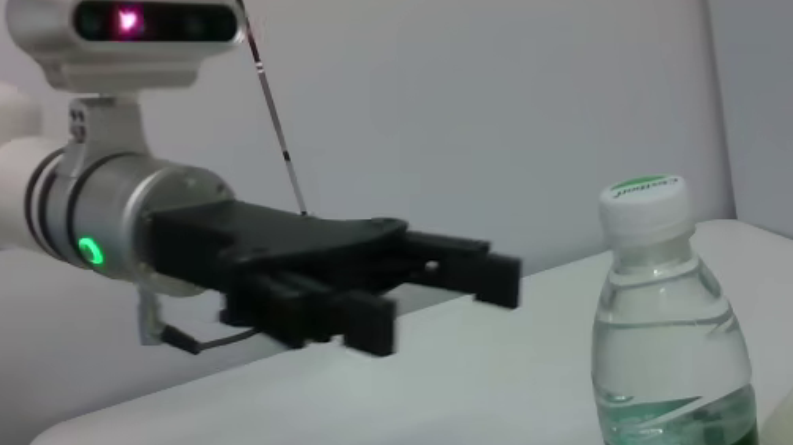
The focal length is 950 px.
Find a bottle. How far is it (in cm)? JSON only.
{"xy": [670, 358], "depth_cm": 34.5}
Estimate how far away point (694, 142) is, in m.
0.82
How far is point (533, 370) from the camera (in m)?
0.64
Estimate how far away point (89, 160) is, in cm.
39.2
